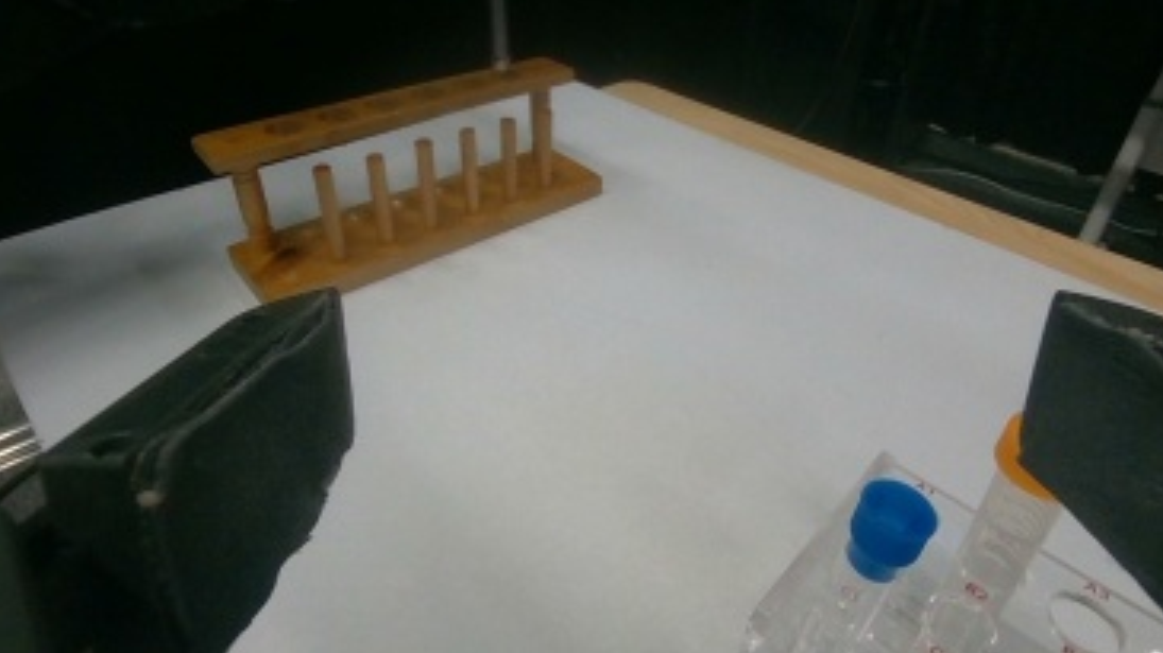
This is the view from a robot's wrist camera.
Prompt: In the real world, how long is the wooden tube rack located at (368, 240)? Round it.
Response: Somewhere around 20 cm.

